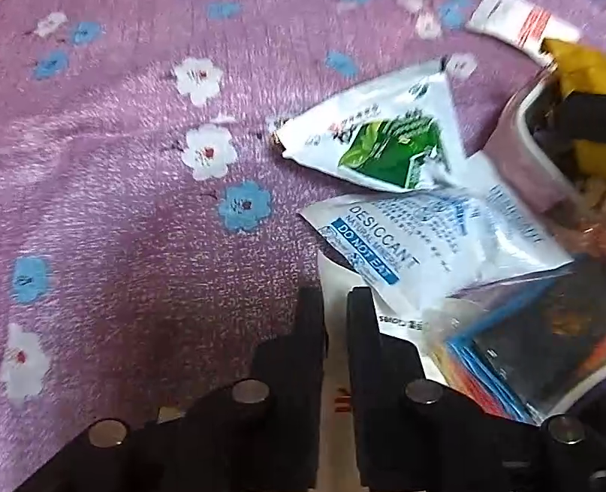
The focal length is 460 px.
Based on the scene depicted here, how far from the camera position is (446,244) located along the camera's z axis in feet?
0.505

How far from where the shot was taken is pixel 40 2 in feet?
0.838

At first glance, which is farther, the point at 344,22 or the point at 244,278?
the point at 344,22

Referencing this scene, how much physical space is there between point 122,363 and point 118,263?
0.038 meters

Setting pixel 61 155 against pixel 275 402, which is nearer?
pixel 275 402

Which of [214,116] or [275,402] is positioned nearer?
[275,402]

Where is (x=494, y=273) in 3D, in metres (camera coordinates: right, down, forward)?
(0.066, 0.011, 0.151)

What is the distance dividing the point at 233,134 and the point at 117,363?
0.343ft

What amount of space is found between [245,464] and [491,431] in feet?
0.139

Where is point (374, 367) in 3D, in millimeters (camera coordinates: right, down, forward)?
(15, 26, 94)

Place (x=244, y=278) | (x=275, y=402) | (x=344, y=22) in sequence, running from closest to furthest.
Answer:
1. (x=275, y=402)
2. (x=244, y=278)
3. (x=344, y=22)

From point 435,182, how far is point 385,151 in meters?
0.023

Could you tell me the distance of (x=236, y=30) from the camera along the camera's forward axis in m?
0.238

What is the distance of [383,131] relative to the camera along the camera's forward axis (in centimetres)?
17.7

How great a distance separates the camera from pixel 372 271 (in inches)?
6.14

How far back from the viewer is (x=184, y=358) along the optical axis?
0.145 m

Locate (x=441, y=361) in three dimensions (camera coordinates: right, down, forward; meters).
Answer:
(0.043, 0.037, 0.139)

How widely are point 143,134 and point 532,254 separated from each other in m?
0.165

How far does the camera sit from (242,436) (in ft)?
0.249

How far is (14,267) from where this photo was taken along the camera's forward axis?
0.153 metres

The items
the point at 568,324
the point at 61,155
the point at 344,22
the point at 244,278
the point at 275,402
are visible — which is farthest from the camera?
the point at 344,22

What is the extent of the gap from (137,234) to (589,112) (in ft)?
0.556

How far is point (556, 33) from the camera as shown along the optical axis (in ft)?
0.824
